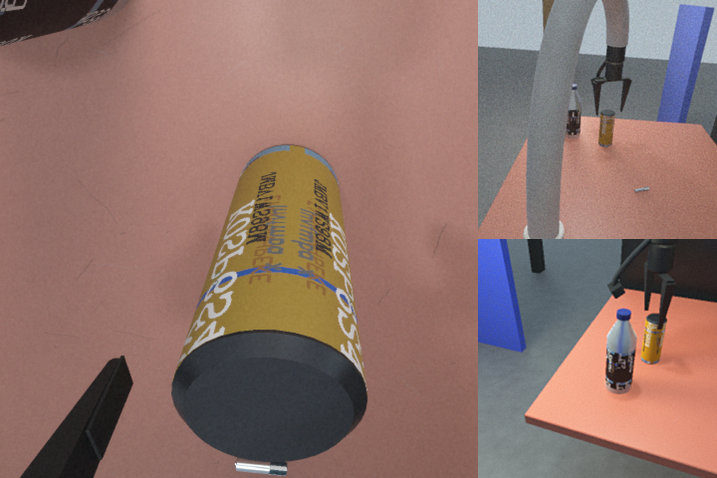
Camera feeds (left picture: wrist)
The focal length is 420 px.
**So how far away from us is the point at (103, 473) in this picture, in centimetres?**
40.6 cm.

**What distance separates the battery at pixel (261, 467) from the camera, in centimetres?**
35.8 cm.

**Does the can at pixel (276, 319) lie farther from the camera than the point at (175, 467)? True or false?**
False.

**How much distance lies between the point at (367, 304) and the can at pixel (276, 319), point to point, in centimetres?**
17.1 cm.

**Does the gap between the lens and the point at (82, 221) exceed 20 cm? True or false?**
True.

